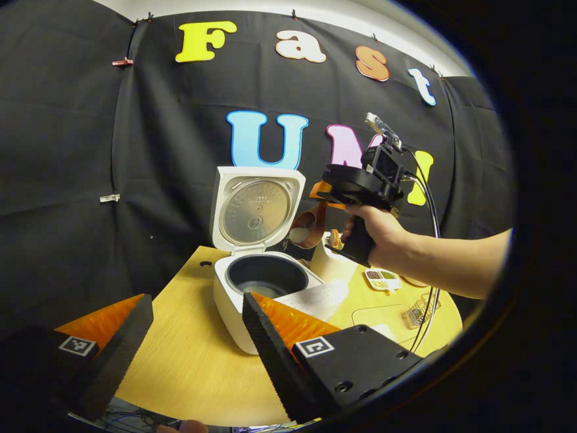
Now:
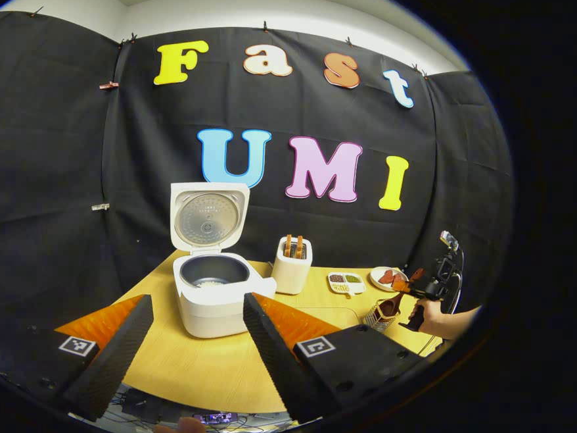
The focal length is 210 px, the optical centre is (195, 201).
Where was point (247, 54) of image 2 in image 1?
[278, 38]
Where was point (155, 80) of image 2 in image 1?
[177, 57]
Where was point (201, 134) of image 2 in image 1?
[231, 116]
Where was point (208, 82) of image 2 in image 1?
[238, 62]
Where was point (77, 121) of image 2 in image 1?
[86, 98]
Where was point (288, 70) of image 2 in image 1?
[322, 57]
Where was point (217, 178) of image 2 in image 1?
[249, 166]
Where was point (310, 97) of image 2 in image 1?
[345, 86]
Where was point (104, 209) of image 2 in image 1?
[115, 201]
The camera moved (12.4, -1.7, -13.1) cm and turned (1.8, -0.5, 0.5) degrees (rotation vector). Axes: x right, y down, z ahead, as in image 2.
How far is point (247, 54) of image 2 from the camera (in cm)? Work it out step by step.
In image 1: (278, 38)
Lens distortion: too large to triangulate
Depth ~ 77.9 cm
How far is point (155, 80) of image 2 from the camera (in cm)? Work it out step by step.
In image 1: (177, 57)
Lens distortion: too large to triangulate
Depth ~ 92.3 cm
